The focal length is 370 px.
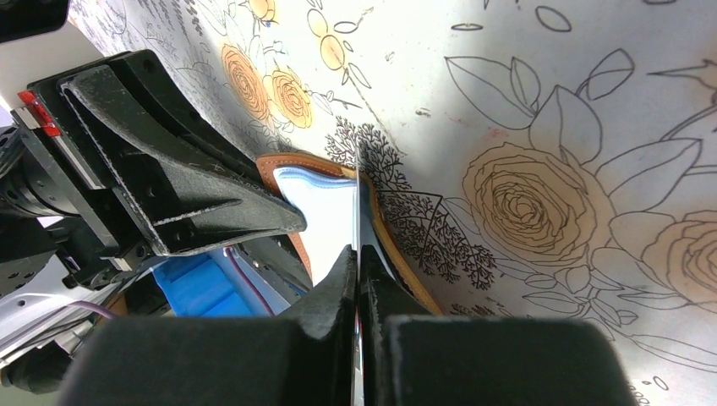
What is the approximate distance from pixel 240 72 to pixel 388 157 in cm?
9.8

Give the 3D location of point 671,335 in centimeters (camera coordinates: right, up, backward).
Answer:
(7.4, -3.1, -8.7)

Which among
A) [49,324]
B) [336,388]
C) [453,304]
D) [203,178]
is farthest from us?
[49,324]

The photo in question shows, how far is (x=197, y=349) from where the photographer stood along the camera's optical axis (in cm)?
3.2

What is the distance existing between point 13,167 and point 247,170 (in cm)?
12.3

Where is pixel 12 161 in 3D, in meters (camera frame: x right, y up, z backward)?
(-0.185, 0.024, -0.191)

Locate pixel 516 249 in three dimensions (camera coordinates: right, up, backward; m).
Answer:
(0.046, -0.013, -0.109)

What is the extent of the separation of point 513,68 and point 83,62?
0.205 metres

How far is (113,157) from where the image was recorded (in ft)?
0.561

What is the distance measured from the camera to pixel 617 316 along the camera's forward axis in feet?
0.312

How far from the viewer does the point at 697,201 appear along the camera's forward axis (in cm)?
6.8

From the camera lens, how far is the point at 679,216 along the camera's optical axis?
0.233 ft

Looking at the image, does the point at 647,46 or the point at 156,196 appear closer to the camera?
the point at 647,46

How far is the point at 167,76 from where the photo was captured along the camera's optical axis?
0.194 meters

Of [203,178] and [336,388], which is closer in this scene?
[336,388]

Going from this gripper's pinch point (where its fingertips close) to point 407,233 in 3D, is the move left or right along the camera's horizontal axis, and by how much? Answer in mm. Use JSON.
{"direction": "right", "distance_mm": 19}

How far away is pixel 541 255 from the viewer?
103 millimetres

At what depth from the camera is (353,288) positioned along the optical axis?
0.102m

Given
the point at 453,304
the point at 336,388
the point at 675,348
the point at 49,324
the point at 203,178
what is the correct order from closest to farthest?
the point at 336,388 → the point at 675,348 → the point at 453,304 → the point at 203,178 → the point at 49,324

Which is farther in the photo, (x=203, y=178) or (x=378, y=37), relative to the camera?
(x=203, y=178)

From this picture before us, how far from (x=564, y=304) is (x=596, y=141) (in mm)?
54

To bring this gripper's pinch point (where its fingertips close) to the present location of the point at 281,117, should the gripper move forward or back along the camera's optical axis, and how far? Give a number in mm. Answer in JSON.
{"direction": "forward", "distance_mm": 25}

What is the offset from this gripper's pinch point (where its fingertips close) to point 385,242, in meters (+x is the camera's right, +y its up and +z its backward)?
(0.011, 0.004, -0.005)

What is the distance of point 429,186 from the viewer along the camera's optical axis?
4.82 inches

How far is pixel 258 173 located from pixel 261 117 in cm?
2.9

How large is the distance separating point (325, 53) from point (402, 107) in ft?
0.115

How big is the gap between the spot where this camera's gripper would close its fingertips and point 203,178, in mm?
93
